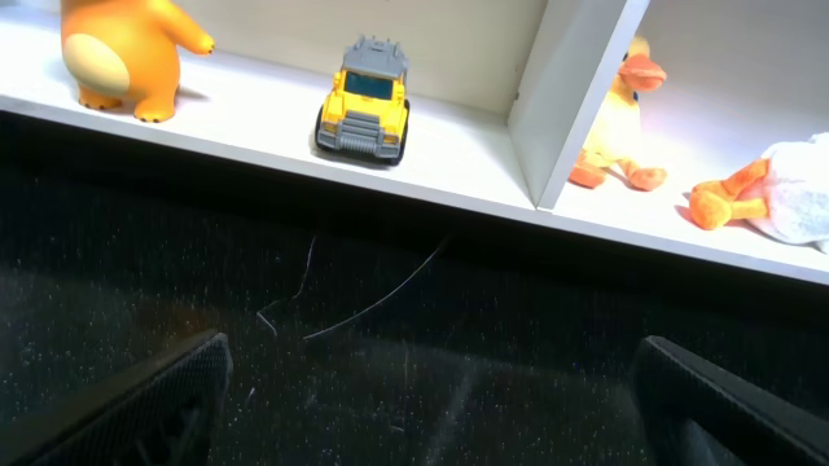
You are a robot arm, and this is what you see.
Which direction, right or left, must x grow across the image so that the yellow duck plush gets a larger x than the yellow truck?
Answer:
right
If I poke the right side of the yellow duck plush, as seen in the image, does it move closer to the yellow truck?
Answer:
yes
